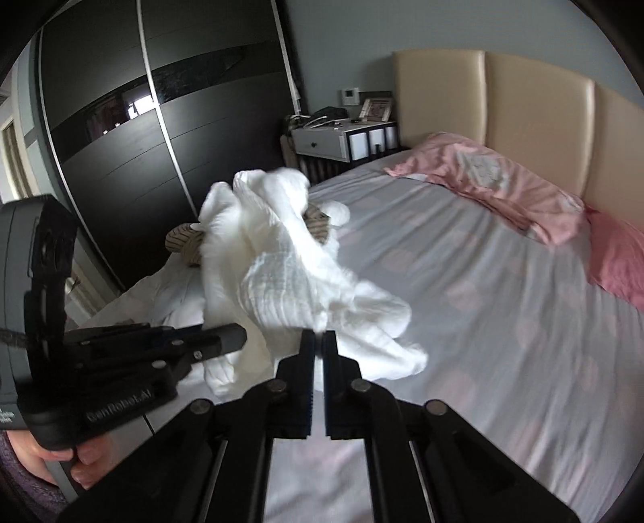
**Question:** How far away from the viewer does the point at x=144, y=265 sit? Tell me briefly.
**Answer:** Approximately 1380 mm.

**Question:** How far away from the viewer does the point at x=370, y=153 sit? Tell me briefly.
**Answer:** Approximately 1078 mm.

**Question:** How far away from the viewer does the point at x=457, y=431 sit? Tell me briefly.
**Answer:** Approximately 53 mm.

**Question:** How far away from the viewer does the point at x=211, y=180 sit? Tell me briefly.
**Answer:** Approximately 1407 mm.

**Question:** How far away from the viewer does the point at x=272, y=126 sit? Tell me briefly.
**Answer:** Approximately 1448 mm.

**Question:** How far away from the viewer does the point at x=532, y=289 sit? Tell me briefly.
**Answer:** Approximately 329 mm.

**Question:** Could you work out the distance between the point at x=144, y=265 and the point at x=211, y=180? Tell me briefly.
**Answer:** Roughly 735 mm.

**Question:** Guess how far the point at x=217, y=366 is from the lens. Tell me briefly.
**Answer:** 154 mm, roughly.

